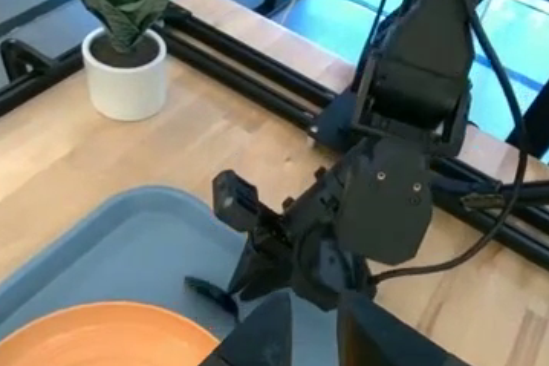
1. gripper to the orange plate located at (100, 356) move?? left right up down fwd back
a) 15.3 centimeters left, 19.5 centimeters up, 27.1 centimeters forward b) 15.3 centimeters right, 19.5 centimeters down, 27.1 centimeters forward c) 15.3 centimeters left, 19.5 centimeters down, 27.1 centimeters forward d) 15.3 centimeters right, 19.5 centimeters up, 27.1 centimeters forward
c)
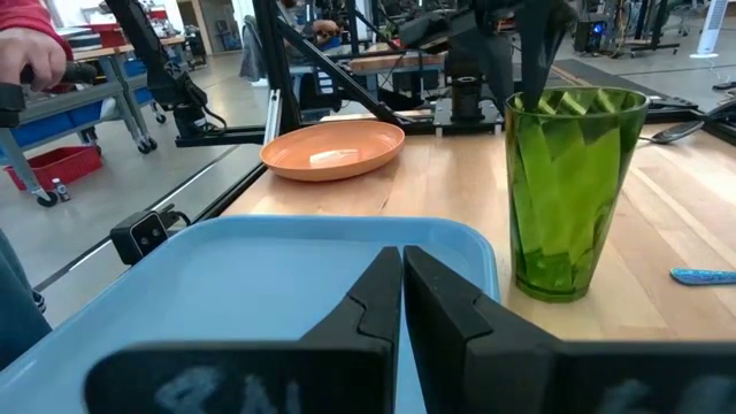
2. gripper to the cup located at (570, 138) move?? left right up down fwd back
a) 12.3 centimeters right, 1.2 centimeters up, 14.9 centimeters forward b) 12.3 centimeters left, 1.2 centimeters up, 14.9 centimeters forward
a)
